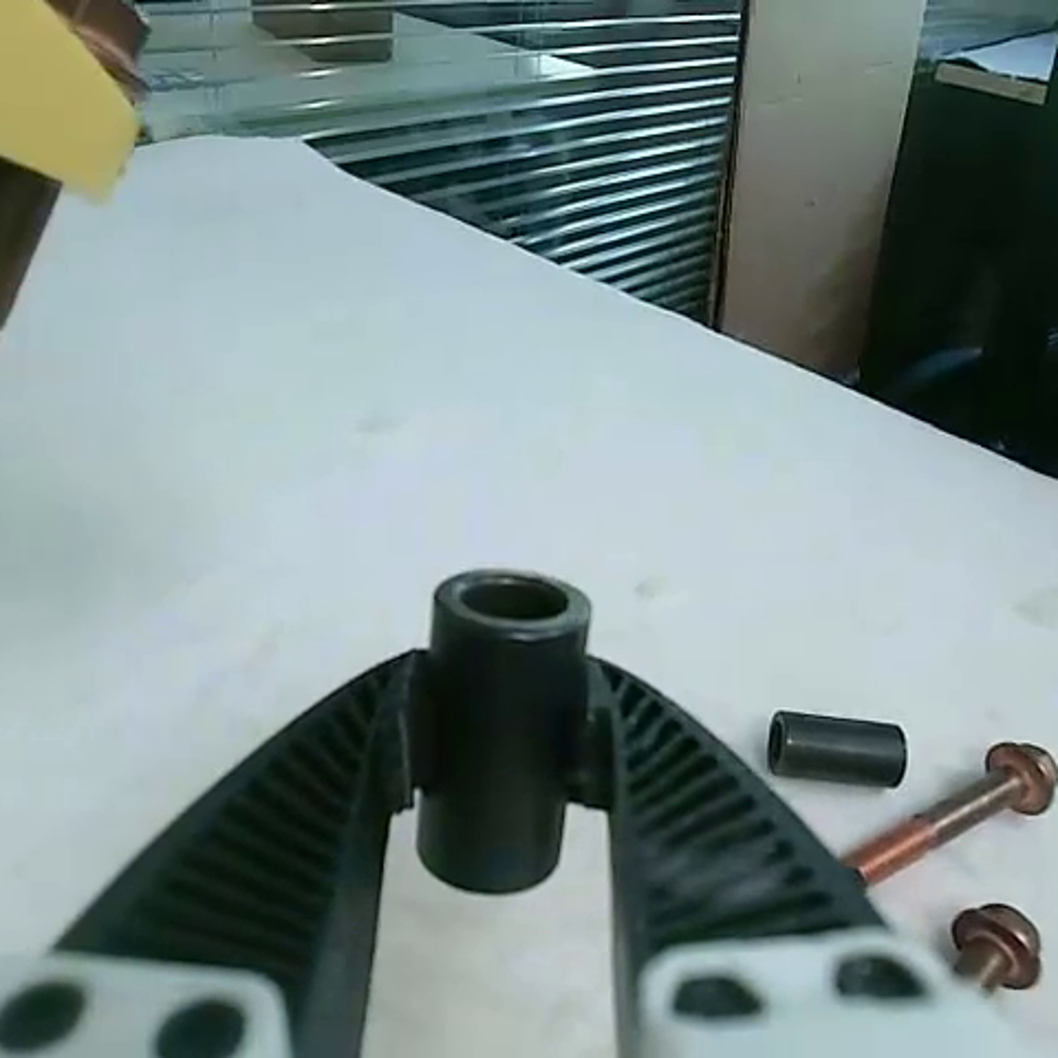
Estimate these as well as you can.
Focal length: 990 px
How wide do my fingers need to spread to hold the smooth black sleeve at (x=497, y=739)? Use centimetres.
1.9cm
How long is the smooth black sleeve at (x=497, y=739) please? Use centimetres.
3.9cm
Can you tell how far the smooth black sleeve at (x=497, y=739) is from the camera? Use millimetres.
110mm
